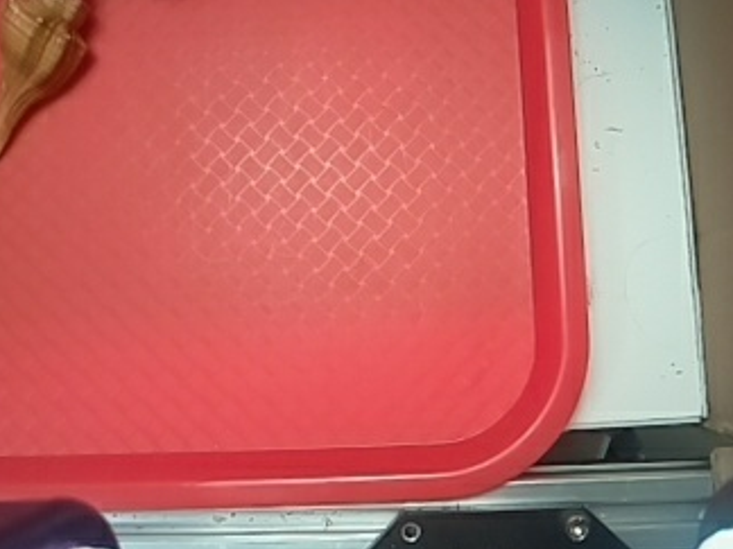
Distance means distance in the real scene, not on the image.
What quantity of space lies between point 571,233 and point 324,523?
166 mm

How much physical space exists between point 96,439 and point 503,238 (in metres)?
0.203

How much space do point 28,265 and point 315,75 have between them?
15.8cm

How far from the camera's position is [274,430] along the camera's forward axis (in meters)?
0.329

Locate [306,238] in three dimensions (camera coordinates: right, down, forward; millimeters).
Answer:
(-27, -16, 339)

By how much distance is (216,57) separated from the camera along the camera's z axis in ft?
1.142

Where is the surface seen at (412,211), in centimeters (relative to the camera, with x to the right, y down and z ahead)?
(2.1, -2.9, 33.8)

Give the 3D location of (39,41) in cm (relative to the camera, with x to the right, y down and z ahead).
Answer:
(-14.8, -10.5, 33.6)

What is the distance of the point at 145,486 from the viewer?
0.317m

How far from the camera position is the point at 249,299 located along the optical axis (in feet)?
1.104

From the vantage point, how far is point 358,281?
0.336 m

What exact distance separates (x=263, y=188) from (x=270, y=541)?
15.7cm

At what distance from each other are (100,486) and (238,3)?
8.92 inches

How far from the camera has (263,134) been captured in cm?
34.4

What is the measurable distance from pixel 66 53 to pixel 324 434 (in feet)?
0.687

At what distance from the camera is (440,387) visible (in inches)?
12.93

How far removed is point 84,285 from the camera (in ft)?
1.118

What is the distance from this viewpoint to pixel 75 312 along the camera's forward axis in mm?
339
